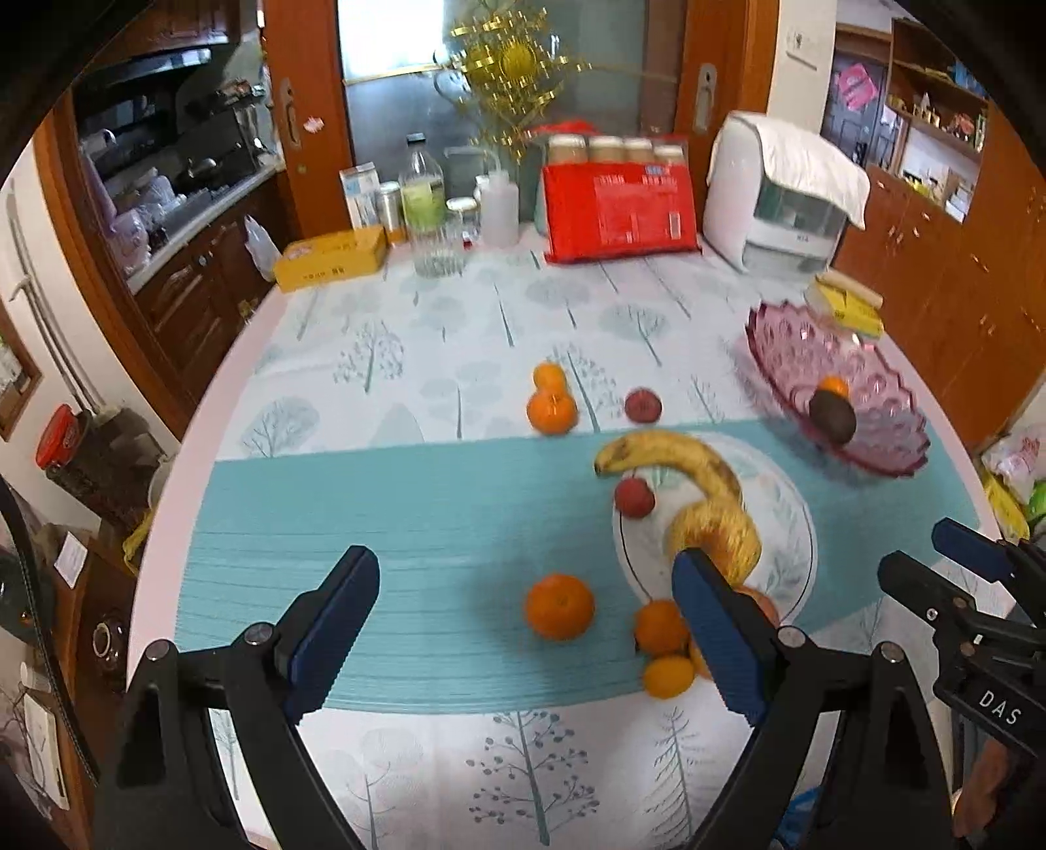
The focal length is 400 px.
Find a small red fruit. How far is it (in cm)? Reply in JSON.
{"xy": [633, 497], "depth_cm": 29.7}
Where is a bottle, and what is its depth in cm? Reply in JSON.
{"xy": [499, 202], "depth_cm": 55.5}
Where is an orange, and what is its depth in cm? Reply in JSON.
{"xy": [561, 603], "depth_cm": 24.1}
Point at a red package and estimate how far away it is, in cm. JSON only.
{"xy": [608, 210], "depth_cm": 51.7}
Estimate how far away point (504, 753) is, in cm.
20.7
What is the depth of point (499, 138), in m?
0.569
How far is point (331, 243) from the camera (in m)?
0.554
